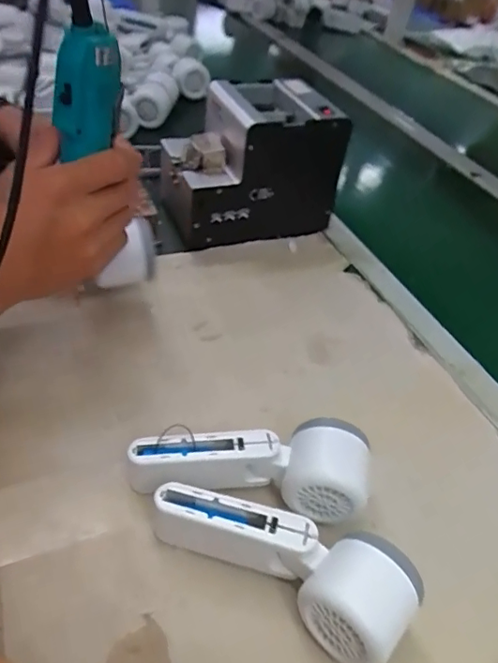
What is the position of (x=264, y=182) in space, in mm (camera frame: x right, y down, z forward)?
(16, -161, 571)

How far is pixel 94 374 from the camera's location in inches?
17.67

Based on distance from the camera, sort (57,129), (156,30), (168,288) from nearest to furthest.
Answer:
(57,129), (168,288), (156,30)

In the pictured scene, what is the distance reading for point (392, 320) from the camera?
544mm

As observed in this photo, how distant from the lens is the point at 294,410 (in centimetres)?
46.0

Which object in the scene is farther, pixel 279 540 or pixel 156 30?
pixel 156 30

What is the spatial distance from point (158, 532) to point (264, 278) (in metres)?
0.31

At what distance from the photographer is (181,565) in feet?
1.13

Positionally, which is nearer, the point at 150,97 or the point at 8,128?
the point at 8,128

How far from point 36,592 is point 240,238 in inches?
16.30

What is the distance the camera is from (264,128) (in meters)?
0.53

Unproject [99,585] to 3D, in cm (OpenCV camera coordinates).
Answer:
(-9.2, 15.7, 32.7)

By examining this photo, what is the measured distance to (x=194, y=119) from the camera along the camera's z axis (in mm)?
803

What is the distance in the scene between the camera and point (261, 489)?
0.39m

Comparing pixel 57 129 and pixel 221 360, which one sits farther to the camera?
pixel 221 360

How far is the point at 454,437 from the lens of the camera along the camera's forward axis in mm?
438

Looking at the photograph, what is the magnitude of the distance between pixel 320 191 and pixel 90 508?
423 millimetres

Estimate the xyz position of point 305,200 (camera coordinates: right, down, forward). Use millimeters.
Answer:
(65, -152, 612)

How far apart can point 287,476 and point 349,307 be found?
0.781ft

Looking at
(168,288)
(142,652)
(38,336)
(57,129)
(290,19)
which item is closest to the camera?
(142,652)

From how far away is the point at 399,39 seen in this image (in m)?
1.28

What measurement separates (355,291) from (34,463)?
1.177 feet

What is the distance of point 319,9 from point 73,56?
1.18 metres
